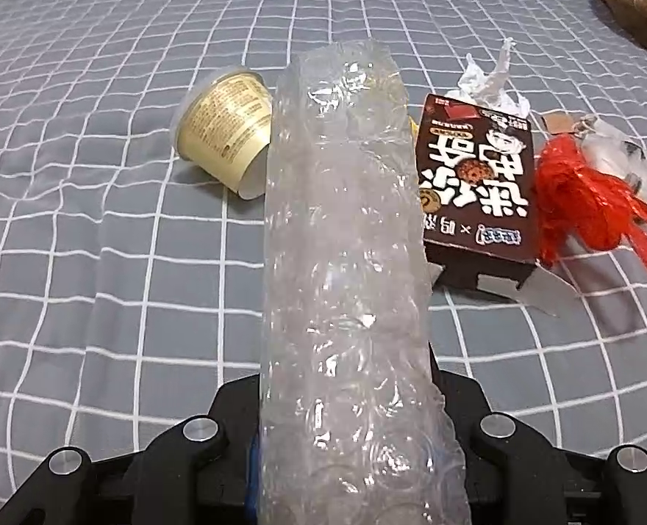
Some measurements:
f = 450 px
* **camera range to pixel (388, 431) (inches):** 2.9
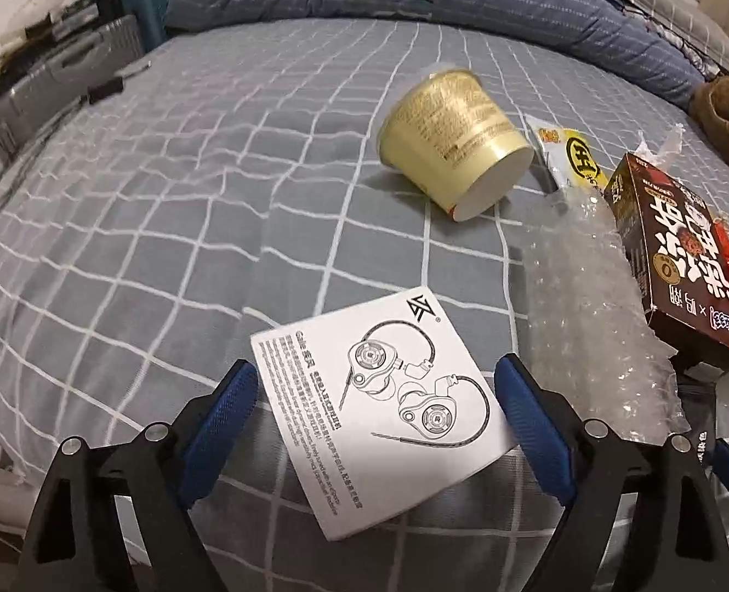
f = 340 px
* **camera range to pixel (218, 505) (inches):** 4.3
